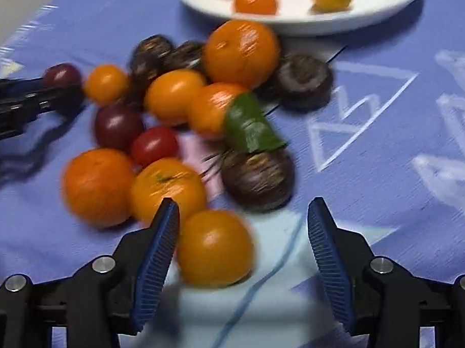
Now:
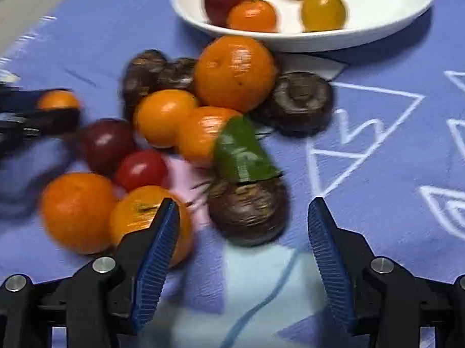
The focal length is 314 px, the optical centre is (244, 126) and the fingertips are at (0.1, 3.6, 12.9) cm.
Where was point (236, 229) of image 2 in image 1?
[248, 197]
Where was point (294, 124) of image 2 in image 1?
[297, 101]
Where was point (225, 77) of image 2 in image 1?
[232, 57]
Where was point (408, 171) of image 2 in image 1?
[401, 143]
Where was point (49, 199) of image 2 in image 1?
[70, 174]
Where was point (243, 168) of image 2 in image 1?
[252, 139]
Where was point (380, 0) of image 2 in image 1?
out of view
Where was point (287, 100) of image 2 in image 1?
[289, 79]
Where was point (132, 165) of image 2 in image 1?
[146, 142]
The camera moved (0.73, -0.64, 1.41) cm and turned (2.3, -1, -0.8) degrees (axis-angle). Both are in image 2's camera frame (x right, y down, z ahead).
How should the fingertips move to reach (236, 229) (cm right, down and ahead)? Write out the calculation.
Same point in image 1: (248, 197)
Lens distortion: too large to triangulate
Depth by eye ≈ 13.7 cm
Right of the camera ≈ -0.4 cm
Down from the camera ≈ 4.7 cm
Offset = (right, down, depth) − fingertips = (-0.4, 4.7, 13.7) − (0.1, 3.6, 12.9) = (-0.5, 1.1, 0.8) cm
Is that point where the fingertips would close? maybe
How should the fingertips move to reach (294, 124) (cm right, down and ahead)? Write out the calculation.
Same point in image 1: (297, 101)
Lens distortion: small
With the camera's turn undone = (297, 101) rotated by (-2.3, 1, 0.8) degrees = (303, 114)
Parallax in y = 114 − 124 = -10 px
Pixels from centre = 114 − 126 = -12 px
Depth = (focal length × move down − pixels from centre × move ahead) ÷ parallax = (314 × (-0.64) − (-12) × 1.41) ÷ (-10) = (-200.96 − (-16.92)) ÷ (-10) = -184.04 ÷ (-10) = 18.4 cm
Right of the camera = (x − centre x) × depth ÷ focal length = (294 − 244) × 18.4 ÷ 314 = 2.9 cm
Down from the camera = (y − centre y) × depth ÷ focal length = (124 − 126) × 18.4 ÷ 314 = -0.1 cm
Offset = (right, down, depth) − fingertips = (2.9, -0.1, 18.4) − (0.1, 3.6, 12.9) = (2.8, -3.7, 5.5) cm
Is that point where the fingertips would close? no
